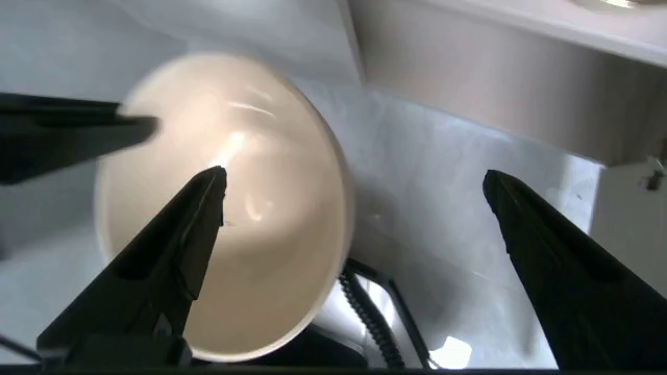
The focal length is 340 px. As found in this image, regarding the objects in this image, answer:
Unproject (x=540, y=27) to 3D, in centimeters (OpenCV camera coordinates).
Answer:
(15.2, -11.5, 24.6)

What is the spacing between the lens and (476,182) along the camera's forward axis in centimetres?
64.9

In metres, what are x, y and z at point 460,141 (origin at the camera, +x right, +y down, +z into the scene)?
(0.247, -0.085, 0.657)

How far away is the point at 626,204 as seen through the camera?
1.479ft

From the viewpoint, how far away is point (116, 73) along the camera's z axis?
620mm

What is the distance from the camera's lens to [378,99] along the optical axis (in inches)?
27.12

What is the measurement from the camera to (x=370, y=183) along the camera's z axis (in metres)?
0.690

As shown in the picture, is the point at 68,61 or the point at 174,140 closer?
the point at 174,140

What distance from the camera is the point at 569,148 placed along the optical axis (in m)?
0.502

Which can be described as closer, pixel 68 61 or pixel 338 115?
pixel 68 61

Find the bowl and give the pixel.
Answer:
(240, 208)

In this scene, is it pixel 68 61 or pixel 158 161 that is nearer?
pixel 158 161

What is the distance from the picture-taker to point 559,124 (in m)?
0.504

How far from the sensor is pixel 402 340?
0.436 meters

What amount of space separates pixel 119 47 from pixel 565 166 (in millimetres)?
833

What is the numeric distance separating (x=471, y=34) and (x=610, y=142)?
0.257 metres

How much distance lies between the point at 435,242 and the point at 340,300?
0.957ft

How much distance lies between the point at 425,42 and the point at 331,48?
209 mm
